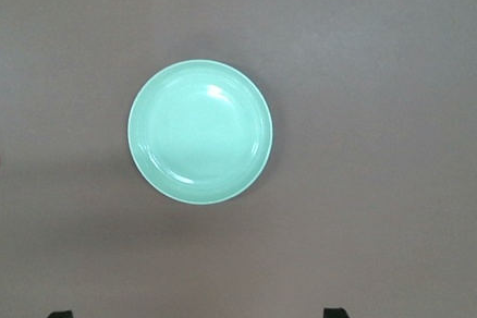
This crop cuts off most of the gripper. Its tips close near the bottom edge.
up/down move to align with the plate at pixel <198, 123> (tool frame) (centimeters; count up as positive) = 6.6
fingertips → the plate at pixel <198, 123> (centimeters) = 44.9
